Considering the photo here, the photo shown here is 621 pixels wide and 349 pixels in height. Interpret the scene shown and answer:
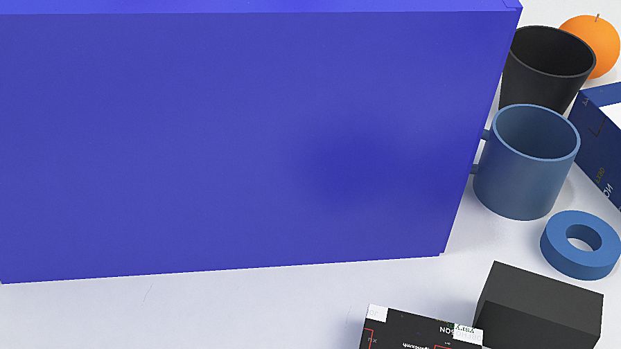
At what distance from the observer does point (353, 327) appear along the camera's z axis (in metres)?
0.608

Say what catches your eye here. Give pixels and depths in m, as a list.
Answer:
- block (536,311): 0.567 m
- mug (520,174): 0.675 m
- cup (547,59): 0.820 m

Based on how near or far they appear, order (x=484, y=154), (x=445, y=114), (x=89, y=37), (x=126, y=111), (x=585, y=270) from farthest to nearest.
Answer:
(x=484, y=154) → (x=585, y=270) → (x=445, y=114) → (x=126, y=111) → (x=89, y=37)

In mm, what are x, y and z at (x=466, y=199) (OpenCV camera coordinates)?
(148, 23, 726)

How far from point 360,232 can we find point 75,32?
0.928 ft

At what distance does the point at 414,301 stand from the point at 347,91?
204mm

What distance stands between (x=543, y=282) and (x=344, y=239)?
16.1 centimetres

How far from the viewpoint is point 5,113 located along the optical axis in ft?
1.620

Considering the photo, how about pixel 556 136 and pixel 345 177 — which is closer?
pixel 345 177

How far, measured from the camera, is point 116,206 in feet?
1.861

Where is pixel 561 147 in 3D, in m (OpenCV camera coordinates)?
(0.235, -0.025, 0.716)

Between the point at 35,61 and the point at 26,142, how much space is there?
0.068 metres

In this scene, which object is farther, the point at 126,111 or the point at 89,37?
the point at 126,111

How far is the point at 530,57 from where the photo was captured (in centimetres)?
82.2

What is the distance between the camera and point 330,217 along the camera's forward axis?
61.3 centimetres

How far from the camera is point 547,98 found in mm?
764

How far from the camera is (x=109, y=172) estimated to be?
54.3 cm

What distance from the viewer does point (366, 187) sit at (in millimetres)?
595
